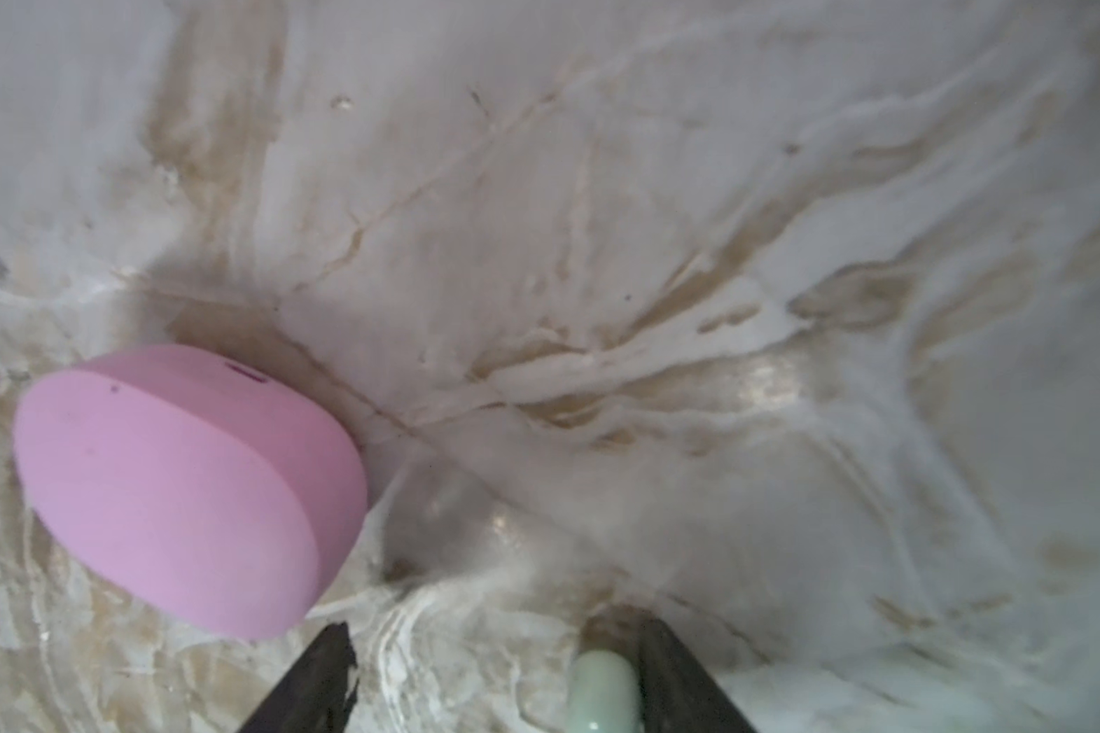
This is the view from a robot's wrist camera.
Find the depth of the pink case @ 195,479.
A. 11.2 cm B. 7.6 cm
B. 7.6 cm
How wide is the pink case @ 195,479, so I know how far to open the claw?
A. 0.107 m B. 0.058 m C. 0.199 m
B. 0.058 m
